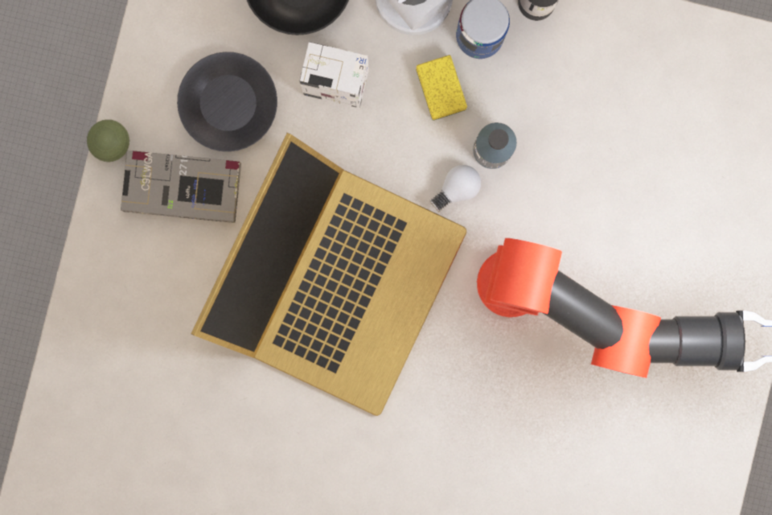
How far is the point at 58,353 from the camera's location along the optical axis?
9.169 feet

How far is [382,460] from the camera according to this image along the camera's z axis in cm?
278.9

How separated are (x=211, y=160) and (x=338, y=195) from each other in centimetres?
20.8

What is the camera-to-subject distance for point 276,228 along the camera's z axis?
268.4 cm

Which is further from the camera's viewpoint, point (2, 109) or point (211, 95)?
point (2, 109)

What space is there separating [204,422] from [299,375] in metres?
0.168

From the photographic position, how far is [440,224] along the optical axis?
2793 mm

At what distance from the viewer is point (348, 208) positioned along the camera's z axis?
279.4 centimetres

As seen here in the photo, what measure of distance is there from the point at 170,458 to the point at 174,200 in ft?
1.329

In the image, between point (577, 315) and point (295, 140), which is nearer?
point (577, 315)

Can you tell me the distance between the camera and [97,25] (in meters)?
3.449

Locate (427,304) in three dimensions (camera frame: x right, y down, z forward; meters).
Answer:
(0.065, 0.074, 2.788)

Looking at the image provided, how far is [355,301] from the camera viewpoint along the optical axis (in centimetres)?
278.7

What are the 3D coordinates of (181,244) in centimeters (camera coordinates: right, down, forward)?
(-32.4, -2.1, 280.3)

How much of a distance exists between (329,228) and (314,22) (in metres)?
0.327

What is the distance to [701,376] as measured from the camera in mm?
2796

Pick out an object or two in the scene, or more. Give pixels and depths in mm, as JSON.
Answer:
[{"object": "bottle", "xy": [494, 146], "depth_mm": 2654}, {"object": "laptop", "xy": [330, 278], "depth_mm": 2789}]
